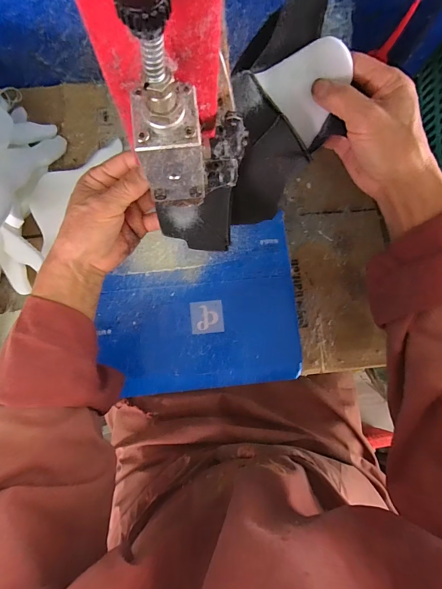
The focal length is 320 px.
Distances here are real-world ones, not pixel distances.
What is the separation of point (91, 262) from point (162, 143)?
0.17 meters

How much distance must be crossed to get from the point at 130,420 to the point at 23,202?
367mm

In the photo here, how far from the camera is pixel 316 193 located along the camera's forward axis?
1.670ft

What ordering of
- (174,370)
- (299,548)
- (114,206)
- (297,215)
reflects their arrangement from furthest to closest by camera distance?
1. (297,215)
2. (174,370)
3. (114,206)
4. (299,548)

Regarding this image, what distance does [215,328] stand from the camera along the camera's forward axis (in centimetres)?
45.9

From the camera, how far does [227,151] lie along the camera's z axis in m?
0.20

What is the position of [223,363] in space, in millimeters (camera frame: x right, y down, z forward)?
(4, 98, 457)

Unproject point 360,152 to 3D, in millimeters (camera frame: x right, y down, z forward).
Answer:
(120, -122, 276)

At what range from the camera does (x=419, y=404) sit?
281mm

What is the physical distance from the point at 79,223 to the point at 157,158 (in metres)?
0.15

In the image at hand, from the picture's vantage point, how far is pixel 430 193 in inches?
10.28

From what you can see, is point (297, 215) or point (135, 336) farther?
point (297, 215)

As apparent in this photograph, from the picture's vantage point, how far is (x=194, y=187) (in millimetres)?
206

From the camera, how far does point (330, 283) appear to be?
1.585 feet

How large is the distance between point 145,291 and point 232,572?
34.0 centimetres

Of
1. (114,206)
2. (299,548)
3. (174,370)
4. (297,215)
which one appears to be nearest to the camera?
(299,548)

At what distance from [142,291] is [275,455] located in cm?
28.5

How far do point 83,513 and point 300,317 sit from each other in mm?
343

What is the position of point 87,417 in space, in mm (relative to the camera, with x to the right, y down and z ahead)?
(-127, 117, 306)

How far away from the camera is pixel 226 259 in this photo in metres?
0.48

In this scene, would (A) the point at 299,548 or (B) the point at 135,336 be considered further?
(B) the point at 135,336

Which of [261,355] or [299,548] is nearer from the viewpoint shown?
[299,548]

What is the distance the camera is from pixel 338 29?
15.74 inches
